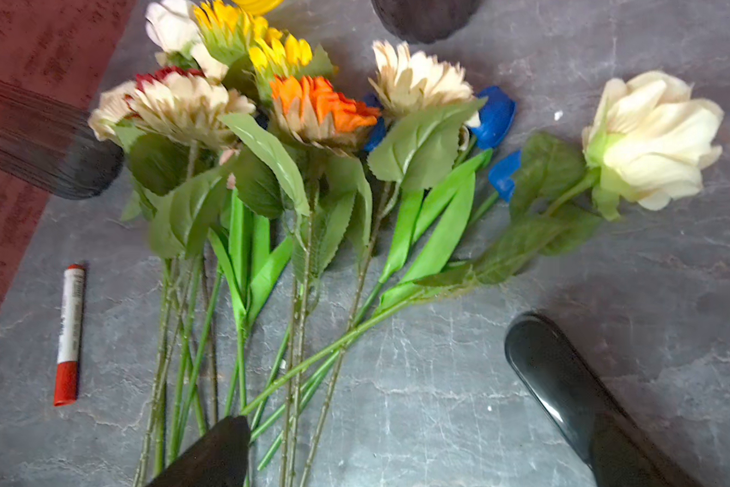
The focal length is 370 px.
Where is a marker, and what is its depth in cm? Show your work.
Location: (66, 392)
Endpoints: (64, 404), (76, 264)
Apparent span = sqrt((76 - 64)**2 + (404 - 264)**2) = 141 px
Actual span ~ 14.1 cm
Distance from the camera = focal length * actual span / apparent span = 370 * 14.1 / 141 = 37.0 cm
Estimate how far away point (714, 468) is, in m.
0.19
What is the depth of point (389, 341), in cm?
27.5
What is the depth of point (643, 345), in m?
0.22
